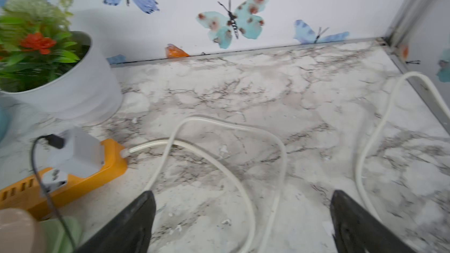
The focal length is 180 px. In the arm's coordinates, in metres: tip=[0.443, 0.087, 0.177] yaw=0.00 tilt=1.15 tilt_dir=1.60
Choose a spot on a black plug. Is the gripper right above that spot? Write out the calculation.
Black plug: pixel (56, 141)
Where the gripper would land: (248, 235)
Gap right in the image ~ -0.220 m
Gap up in the image ~ 0.077 m
Image right, in the arm's axes = (cos(yaw), sin(yaw)) = (cos(0.00), sin(0.00)) = (1.000, 0.000)
Image up, in the arm's axes = (-sin(yaw), cos(yaw)) = (0.000, 1.000)
Move = gap right * image right + gap up * image up = -0.220 * (1.000, 0.000) + 0.077 * (0.000, 1.000) = (-0.220, 0.077) m
New position = tip + move = (0.443, 0.087) + (-0.220, 0.077) = (0.223, 0.164) m
Length of the move = sqrt((-0.220)**2 + 0.077**2) = 0.233 m
Lined up (within 0.02 m)? 0.233 >= 0.02, so no
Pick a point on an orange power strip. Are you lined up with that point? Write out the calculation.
Orange power strip: pixel (24, 196)
Where the gripper would land: (248, 235)
Gap right in the image ~ -0.295 m
Gap up in the image ~ 0.037 m
Image right, in the arm's axes = (cos(yaw), sin(yaw)) = (cos(0.00), sin(0.00)) = (1.000, 0.000)
Image up, in the arm's axes = (-sin(yaw), cos(yaw)) = (0.000, 1.000)
Move = gap right * image right + gap up * image up = -0.295 * (1.000, 0.000) + 0.037 * (0.000, 1.000) = (-0.295, 0.037) m
New position = tip + move = (0.443, 0.087) + (-0.295, 0.037) = (0.148, 0.124) m
Length of the move = sqrt((-0.295)**2 + 0.037**2) = 0.297 m
Lined up (within 0.02 m)? 0.297 >= 0.02, so no
